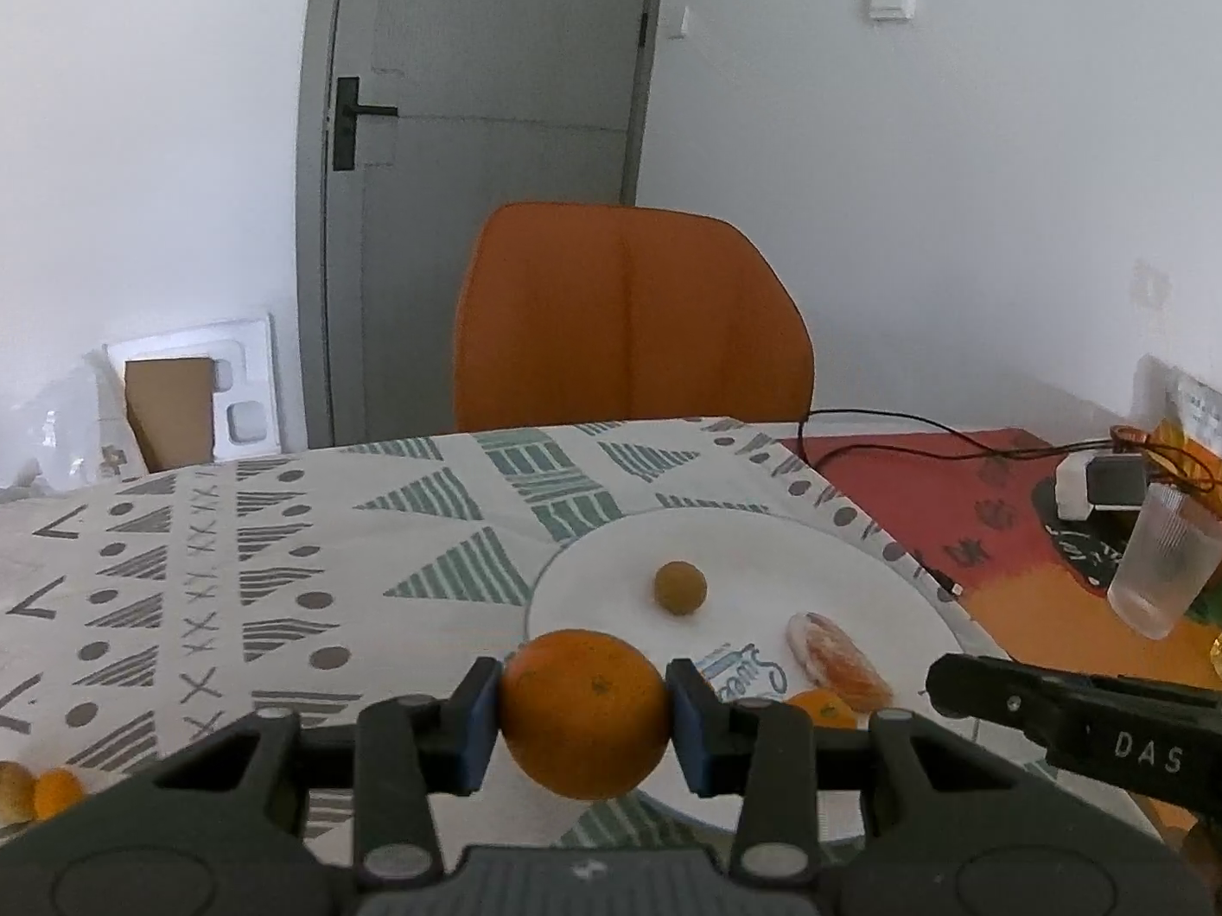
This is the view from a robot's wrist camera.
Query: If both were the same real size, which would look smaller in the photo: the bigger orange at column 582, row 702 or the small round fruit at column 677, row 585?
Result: the small round fruit
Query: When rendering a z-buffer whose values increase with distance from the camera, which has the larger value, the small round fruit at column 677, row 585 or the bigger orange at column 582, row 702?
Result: the small round fruit
